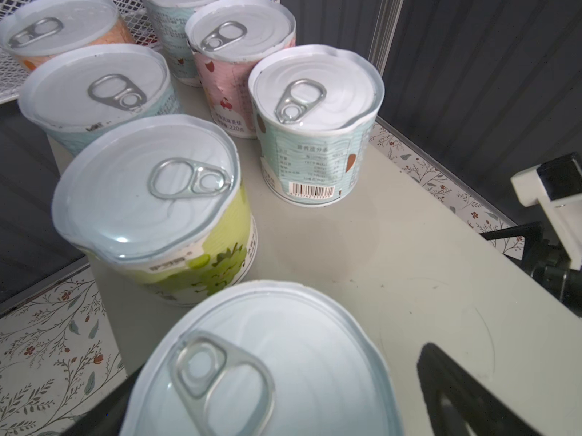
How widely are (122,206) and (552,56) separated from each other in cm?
66.1

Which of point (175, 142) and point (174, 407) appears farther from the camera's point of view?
point (175, 142)

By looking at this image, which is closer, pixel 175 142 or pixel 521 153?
pixel 175 142

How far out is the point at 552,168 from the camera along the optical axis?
0.22 meters

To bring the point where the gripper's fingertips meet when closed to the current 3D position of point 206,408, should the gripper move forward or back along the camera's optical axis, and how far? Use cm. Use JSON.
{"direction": "back", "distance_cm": 2.6}

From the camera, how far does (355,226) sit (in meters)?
0.17

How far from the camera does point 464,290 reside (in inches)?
5.64

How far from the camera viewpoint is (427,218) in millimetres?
167

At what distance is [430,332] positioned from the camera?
5.27 inches

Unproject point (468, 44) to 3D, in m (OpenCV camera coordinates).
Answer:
(0.372, -0.340, 0.501)

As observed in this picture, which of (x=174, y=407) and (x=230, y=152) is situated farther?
(x=230, y=152)

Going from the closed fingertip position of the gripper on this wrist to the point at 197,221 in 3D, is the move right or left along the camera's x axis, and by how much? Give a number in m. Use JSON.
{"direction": "left", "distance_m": 0.039}

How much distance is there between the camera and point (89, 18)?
17.3 centimetres

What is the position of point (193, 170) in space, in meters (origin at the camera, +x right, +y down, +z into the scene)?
(-0.043, -0.020, 0.110)

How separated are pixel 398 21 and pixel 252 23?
2.017 ft

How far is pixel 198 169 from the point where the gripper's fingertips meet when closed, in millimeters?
85

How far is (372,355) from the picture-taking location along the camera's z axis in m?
0.07

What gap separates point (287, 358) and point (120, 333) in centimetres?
11.2

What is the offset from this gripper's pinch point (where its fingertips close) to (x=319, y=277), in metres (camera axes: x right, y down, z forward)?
(0.016, -0.017, 0.056)

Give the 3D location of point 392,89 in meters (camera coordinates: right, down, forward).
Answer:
(0.294, -0.346, 0.698)

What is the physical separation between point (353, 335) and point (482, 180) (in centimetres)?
71.6

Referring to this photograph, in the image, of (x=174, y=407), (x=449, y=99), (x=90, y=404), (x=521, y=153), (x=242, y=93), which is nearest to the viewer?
(x=174, y=407)

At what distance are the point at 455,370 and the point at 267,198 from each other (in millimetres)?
137

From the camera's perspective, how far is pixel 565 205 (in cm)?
21.4

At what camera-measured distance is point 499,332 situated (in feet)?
0.43

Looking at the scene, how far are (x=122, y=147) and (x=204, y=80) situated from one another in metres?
0.09

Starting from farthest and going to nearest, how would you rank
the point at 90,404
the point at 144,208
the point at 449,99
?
the point at 449,99
the point at 90,404
the point at 144,208
